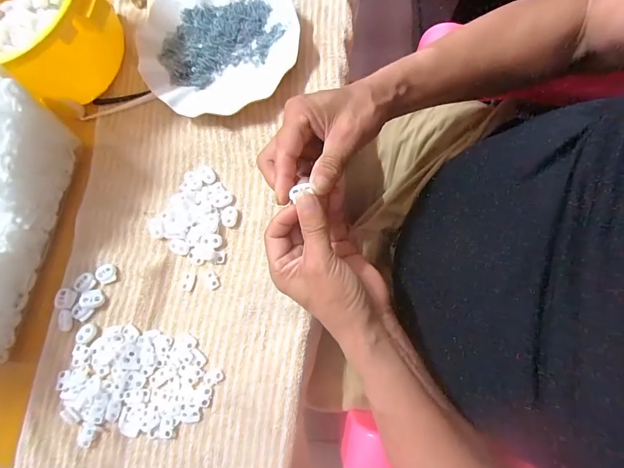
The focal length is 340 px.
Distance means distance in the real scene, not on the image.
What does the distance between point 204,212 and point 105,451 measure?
25.3 cm

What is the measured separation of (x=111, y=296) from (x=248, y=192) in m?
0.18

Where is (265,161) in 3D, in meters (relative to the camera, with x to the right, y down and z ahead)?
(-0.041, -0.065, 0.304)

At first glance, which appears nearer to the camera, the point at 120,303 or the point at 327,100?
the point at 327,100

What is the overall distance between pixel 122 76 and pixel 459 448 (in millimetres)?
521

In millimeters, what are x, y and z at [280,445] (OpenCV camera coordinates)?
(-30, 199, 320)

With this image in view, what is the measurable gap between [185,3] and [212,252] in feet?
1.00

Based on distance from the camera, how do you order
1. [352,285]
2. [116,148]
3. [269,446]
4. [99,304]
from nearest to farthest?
[352,285], [269,446], [99,304], [116,148]

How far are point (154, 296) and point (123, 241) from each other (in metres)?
0.07

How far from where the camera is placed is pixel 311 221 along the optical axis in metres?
0.27

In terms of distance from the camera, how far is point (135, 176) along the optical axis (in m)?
0.38

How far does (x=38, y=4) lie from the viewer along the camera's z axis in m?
0.40

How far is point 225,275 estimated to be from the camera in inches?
13.99

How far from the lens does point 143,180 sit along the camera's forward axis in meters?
0.38

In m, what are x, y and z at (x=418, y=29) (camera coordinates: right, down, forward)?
(0.321, -0.618, 1.026)

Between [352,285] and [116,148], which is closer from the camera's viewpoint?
[352,285]

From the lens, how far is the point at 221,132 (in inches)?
15.02

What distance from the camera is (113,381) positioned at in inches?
13.40

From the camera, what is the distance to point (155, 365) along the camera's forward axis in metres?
0.34

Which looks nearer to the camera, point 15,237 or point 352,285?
point 352,285

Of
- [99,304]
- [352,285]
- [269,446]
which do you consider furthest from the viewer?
[99,304]

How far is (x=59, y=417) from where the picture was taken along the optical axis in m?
0.34

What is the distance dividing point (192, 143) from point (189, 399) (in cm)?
27.1
